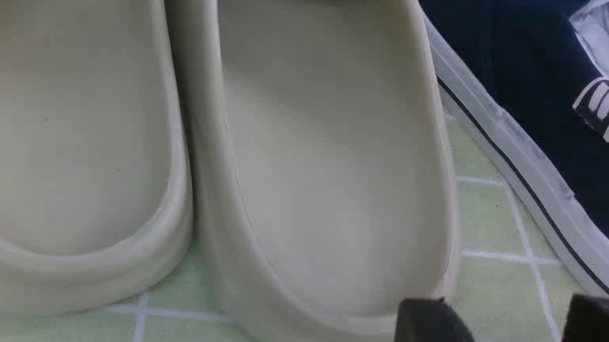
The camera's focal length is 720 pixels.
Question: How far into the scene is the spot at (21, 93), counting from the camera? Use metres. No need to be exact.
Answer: 0.30

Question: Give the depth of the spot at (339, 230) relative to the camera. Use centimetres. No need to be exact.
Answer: 29

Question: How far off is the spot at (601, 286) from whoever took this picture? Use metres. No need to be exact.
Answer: 0.31

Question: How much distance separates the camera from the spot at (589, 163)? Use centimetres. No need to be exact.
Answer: 31

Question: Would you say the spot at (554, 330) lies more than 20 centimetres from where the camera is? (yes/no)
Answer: yes

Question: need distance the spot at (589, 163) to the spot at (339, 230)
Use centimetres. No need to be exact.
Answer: 11

